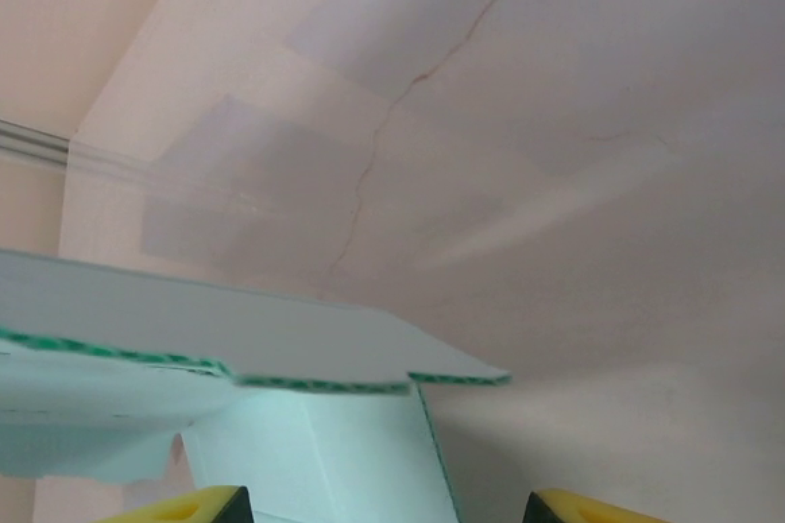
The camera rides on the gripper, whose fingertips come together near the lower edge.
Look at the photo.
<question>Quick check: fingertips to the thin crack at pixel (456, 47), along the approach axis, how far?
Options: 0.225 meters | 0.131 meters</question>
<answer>0.131 meters</answer>
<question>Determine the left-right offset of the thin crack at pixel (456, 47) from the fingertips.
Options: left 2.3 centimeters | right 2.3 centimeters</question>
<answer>right 2.3 centimeters</answer>
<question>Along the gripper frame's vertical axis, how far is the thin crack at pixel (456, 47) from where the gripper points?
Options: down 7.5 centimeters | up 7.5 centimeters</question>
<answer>up 7.5 centimeters</answer>
